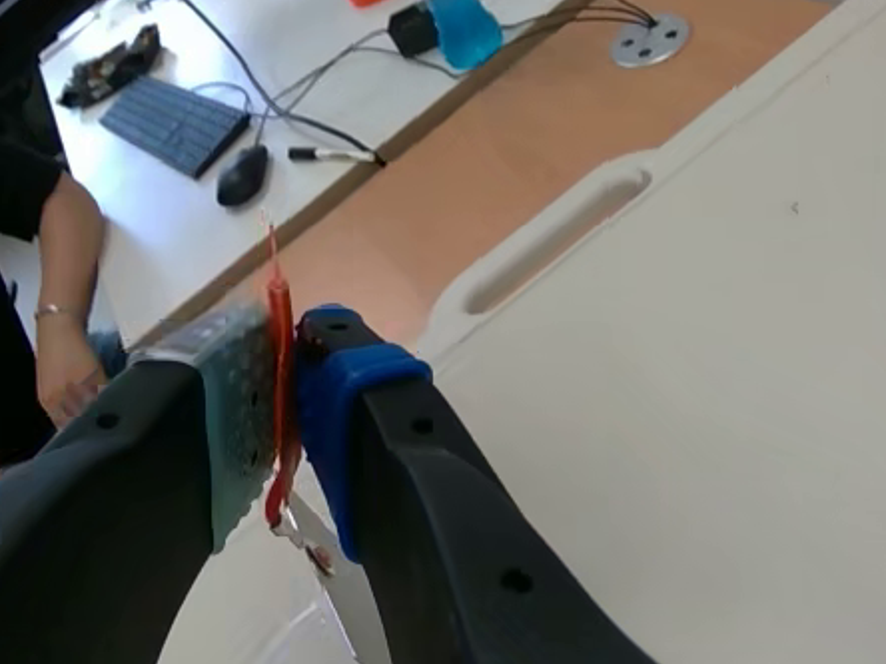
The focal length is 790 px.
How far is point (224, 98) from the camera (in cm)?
115.3
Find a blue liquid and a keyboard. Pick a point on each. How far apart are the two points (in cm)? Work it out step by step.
Blue liquid: pixel (469, 36), depth ≈ 86.7 cm
Keyboard: pixel (186, 130), depth ≈ 112.4 cm
Difference across the image ≈ 37.6 cm
Depth difference = 112.4 - 86.7 = 25.7 cm
Straight-line distance = √(difference across the image² + depth difference²) = √(37.6² + 25.7²) = 45.5 cm
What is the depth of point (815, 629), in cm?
21.9
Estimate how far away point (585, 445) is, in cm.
28.9
